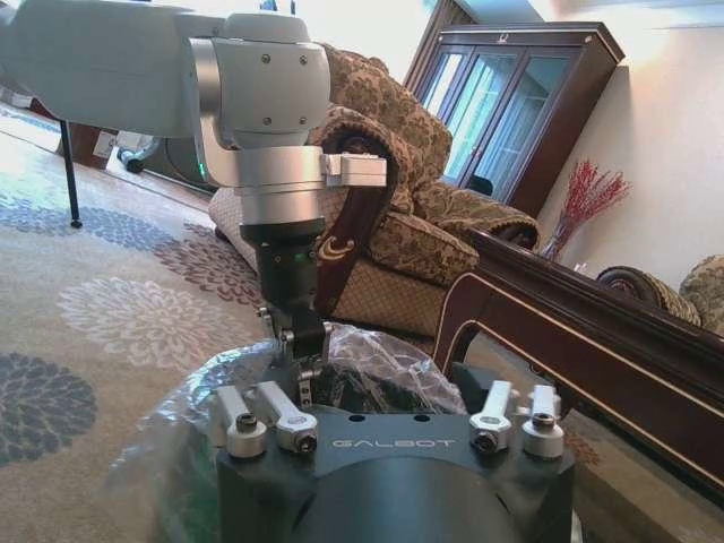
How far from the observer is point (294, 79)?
0.305 meters

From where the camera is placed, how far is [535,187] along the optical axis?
10.519ft

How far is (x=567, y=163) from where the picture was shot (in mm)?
3269

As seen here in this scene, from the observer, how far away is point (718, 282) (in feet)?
7.184

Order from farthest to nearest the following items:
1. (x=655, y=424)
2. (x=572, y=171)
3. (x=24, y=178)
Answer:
(x=572, y=171)
(x=24, y=178)
(x=655, y=424)

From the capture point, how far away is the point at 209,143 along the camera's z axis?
0.310 metres

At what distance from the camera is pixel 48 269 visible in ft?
3.408

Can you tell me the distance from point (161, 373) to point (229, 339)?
268 mm

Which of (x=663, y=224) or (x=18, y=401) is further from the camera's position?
(x=663, y=224)

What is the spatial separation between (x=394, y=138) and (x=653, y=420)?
1.502m

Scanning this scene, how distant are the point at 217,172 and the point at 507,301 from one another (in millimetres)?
820

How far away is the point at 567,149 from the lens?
10.553 ft

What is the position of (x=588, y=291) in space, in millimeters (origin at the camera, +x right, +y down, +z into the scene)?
(447, 32, 846)

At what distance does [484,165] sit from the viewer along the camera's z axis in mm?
3420

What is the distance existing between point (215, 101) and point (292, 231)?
0.342 feet

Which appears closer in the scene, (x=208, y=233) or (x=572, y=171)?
(x=208, y=233)

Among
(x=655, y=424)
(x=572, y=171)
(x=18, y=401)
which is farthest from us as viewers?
(x=572, y=171)

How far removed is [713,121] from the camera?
263.0 cm

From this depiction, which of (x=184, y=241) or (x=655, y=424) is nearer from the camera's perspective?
(x=655, y=424)

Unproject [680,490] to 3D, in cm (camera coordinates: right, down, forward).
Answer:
(115.0, 76.6, 155.4)

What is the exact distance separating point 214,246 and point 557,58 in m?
2.729

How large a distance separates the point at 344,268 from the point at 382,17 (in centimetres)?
330.8

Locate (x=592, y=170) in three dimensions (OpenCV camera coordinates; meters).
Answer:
(1.564, -0.693, 2.912)
